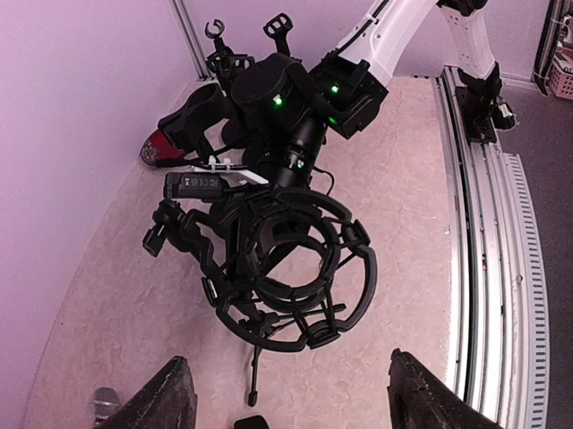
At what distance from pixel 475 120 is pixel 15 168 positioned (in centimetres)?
90.8

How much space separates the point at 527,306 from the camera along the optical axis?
0.370 metres

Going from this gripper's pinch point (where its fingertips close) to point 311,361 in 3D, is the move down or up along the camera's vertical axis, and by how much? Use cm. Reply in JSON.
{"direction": "down", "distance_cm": 15.0}

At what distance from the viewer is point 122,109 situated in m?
0.650

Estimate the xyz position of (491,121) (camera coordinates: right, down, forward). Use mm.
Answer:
(458, -211, 586)

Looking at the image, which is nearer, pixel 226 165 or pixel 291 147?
pixel 226 165

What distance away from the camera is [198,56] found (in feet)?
2.920

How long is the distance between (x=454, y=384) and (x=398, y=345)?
10.0 centimetres

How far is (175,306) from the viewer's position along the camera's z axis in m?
0.485

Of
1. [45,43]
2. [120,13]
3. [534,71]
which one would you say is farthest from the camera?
[534,71]

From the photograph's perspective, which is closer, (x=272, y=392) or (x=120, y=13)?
(x=272, y=392)

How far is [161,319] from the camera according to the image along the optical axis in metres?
0.475

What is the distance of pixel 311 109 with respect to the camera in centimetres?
31.4

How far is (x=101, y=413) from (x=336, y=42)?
978 millimetres

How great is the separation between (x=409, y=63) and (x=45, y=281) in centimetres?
102.6

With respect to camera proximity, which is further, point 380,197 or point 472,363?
point 380,197

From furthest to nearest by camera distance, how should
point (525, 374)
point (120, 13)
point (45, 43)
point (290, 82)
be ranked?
1. point (120, 13)
2. point (45, 43)
3. point (525, 374)
4. point (290, 82)

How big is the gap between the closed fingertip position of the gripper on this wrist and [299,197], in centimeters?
20.5

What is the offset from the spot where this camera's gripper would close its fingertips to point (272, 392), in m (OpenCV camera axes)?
(-0.021, 0.192, 0.292)

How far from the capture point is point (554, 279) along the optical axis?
0.377 metres

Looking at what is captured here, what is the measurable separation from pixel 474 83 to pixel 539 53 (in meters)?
0.364

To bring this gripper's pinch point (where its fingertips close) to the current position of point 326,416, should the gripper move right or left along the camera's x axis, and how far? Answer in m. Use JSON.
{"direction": "right", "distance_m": 0.050}

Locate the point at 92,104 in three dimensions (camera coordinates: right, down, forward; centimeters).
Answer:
(-41.6, -23.8, 56.1)

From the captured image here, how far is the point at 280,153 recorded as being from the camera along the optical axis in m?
0.323

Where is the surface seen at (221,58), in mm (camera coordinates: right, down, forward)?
(-118, -282, 515)

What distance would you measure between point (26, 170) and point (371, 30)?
1.941 feet

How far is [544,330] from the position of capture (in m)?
0.341
